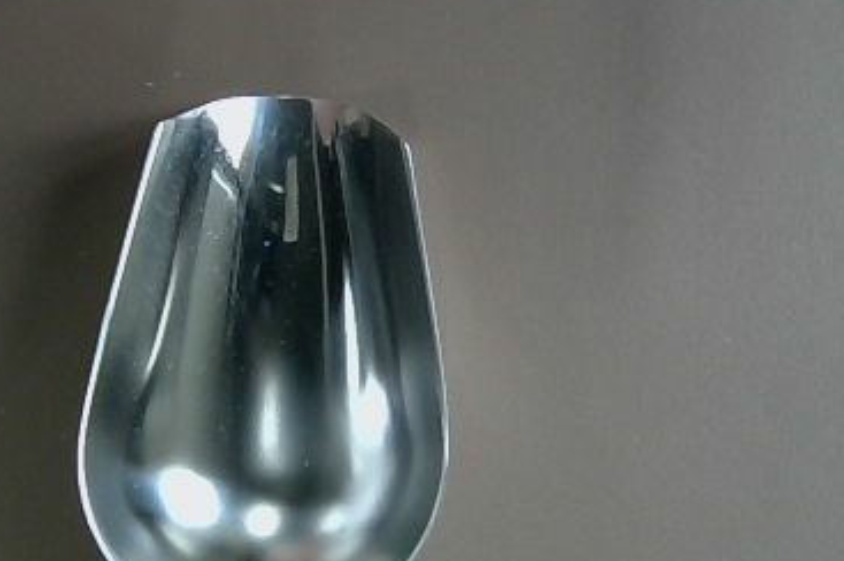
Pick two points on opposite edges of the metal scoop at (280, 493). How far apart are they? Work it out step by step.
True size ~ 9.4 cm
Endpoints: (81, 493), (438, 493)
Size in the image = 438 - 81 = 357 px
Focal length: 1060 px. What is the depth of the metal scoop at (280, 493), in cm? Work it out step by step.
Depth = focal length * true size / size in the image = 1060 * 9.4 / 357 = 27.9 cm
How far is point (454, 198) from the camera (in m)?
0.312
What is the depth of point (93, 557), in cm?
32.7
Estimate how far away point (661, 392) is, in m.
0.318
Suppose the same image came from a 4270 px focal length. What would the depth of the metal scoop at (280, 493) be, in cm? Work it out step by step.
Depth = focal length * true size / size in the image = 4270 * 9.4 / 357 = 112.4 cm
